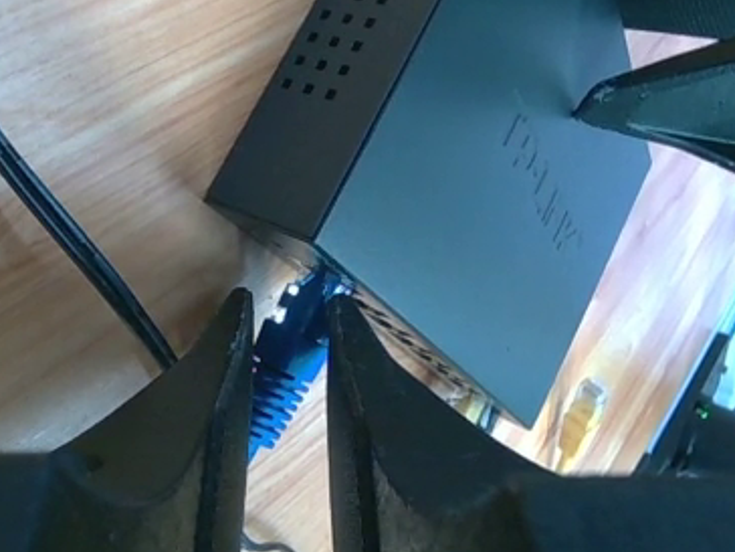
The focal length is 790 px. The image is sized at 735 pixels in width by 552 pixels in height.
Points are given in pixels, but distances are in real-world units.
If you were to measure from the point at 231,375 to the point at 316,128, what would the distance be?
0.163ft

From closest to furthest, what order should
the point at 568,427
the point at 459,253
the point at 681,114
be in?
the point at 459,253, the point at 681,114, the point at 568,427

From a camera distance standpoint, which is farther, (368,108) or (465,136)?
(465,136)

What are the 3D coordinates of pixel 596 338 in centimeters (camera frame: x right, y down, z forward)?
(11.0, 2.9, 39.6)

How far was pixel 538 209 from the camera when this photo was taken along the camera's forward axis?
200 millimetres

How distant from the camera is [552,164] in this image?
198 millimetres

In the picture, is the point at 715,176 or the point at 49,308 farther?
the point at 715,176

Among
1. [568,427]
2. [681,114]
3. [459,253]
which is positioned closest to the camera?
[459,253]

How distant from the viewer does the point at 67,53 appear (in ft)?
0.339

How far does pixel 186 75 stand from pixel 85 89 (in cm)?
1.9

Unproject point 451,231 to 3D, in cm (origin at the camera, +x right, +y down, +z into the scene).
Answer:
(1.7, -0.9, 16.3)

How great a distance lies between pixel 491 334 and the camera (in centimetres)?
20.1

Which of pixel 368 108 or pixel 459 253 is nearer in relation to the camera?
pixel 368 108

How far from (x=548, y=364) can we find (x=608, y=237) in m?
0.046

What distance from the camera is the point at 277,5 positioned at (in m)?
0.135

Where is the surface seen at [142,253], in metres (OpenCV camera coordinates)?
(-0.037, -0.004, 0.129)

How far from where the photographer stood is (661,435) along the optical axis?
0.648m

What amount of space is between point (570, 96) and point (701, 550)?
172mm

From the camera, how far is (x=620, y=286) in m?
0.402

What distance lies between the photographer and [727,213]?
595 millimetres

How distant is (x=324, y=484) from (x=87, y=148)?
0.416 feet

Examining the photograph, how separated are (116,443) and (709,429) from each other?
0.666m

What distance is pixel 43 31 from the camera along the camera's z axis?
9.9 centimetres
